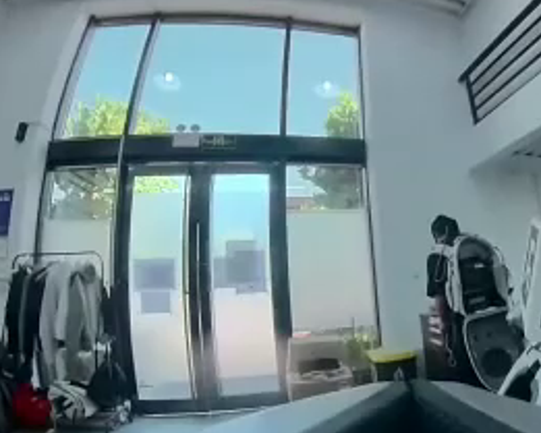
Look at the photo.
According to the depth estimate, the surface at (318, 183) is 12.5 feet from the camera.
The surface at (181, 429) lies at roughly 9.6 feet from the camera.
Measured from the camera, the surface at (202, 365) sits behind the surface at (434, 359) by 3.3 feet.
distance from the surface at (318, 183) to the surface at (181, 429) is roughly 10.0 feet
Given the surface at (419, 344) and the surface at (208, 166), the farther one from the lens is the surface at (208, 166).
